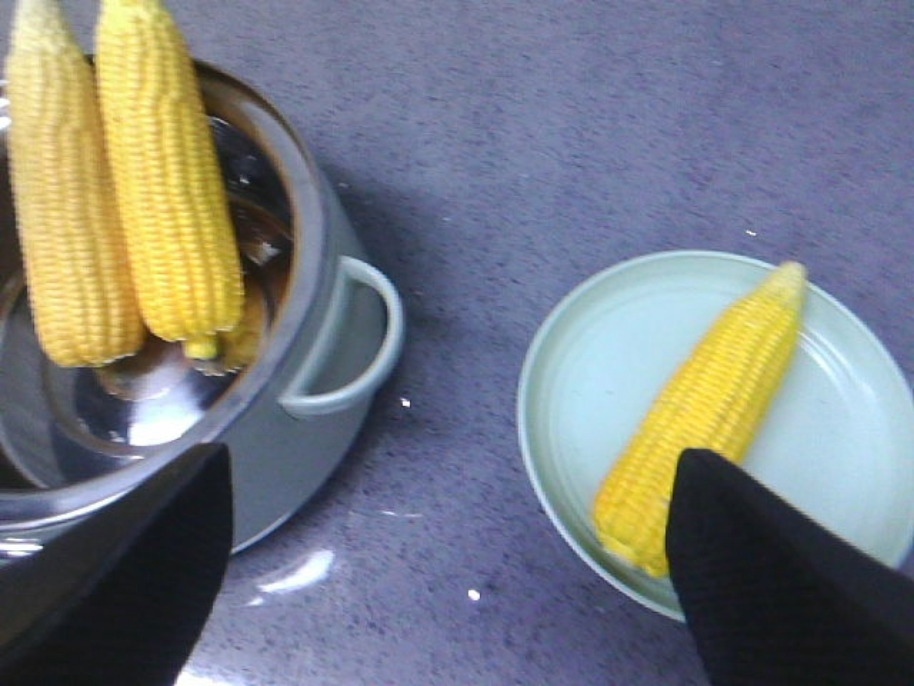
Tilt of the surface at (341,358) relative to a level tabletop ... 89 deg
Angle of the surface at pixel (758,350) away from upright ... 80 deg
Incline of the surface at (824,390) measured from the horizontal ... 14 deg
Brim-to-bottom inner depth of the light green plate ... 2.0 cm
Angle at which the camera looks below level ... 65 deg
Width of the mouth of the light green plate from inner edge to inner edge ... 18.4 cm
